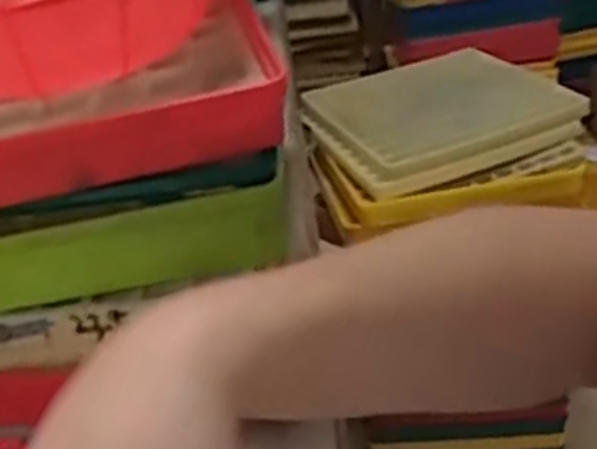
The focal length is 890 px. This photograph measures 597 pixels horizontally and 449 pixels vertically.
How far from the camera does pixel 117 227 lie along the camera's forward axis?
1.322 feet

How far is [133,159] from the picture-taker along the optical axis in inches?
14.78

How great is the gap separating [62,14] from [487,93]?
74.3 centimetres

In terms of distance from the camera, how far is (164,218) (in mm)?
400

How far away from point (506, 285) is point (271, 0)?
2.104ft

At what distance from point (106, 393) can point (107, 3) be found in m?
0.203

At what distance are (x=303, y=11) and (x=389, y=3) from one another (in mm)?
386

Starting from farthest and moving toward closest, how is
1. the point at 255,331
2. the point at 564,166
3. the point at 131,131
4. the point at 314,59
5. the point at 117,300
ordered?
the point at 314,59 → the point at 564,166 → the point at 117,300 → the point at 131,131 → the point at 255,331

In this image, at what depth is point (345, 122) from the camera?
1071 millimetres

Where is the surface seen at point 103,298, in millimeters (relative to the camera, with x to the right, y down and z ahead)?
(-91, 35, 411)

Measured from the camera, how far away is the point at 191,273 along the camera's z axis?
427 mm

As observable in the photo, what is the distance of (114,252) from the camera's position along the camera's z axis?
1.358ft

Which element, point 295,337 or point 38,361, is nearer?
point 295,337

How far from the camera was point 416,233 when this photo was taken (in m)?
0.315

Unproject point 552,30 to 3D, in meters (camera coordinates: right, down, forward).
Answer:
(0.400, -0.307, 1.419)

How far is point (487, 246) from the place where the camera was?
0.326 metres

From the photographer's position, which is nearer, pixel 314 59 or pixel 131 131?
pixel 131 131

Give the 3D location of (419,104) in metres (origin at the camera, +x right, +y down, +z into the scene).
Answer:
(0.139, -0.138, 1.029)

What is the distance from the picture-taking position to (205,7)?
17.56 inches

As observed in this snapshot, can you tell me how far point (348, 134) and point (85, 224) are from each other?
2.188 feet

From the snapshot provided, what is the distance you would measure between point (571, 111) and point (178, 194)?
64.7cm

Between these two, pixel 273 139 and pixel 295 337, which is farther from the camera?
pixel 273 139

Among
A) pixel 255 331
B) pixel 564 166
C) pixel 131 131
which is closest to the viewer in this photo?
pixel 255 331
